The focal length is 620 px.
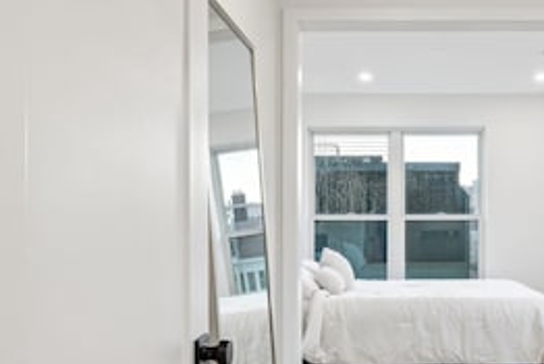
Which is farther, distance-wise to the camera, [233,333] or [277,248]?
[277,248]

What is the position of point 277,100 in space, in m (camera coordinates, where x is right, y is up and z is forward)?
(0.04, 0.39, 3.08)

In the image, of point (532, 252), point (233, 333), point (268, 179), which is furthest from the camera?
point (532, 252)

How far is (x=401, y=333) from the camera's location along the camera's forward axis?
4.31m

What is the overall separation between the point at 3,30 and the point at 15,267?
0.80 ft

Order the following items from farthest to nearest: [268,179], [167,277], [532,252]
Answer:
[532,252], [268,179], [167,277]

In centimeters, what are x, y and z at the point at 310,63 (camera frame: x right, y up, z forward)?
(36, 103, 556)

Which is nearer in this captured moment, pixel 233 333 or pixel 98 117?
pixel 98 117

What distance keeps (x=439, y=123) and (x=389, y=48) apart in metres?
1.93

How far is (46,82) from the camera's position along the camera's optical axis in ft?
2.54

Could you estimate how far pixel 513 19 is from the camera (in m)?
3.07

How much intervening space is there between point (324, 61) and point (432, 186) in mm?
2207

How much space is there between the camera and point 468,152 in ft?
22.4

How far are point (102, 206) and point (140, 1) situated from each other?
37cm

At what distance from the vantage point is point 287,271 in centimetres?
305

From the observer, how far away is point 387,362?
429 cm

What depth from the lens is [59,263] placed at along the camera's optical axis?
30.9 inches

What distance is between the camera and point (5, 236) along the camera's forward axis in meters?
0.67

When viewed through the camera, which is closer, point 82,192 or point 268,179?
point 82,192

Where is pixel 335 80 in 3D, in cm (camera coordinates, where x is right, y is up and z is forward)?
(64, 98, 613)

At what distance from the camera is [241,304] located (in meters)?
2.09

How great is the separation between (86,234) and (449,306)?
390cm

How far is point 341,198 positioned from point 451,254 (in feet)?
4.57
